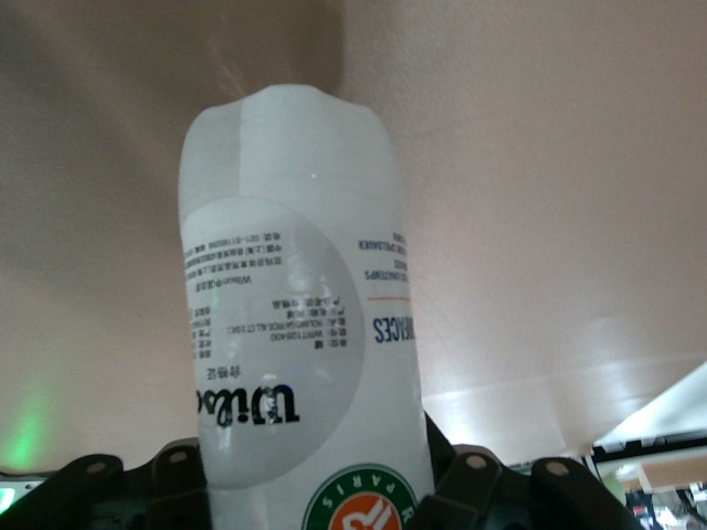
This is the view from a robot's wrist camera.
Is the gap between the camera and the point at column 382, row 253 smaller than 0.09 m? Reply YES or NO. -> NO
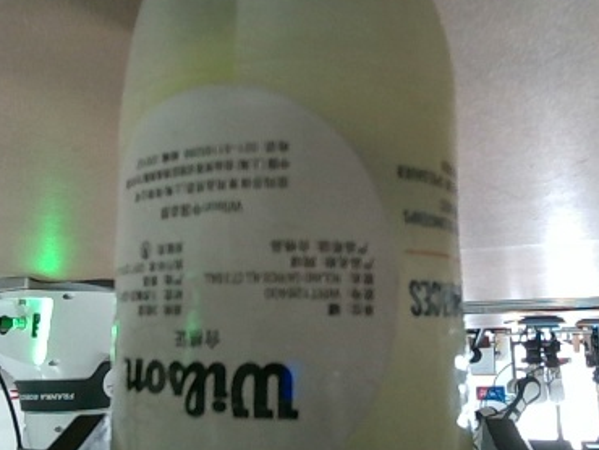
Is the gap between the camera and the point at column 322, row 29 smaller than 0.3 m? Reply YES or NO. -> YES
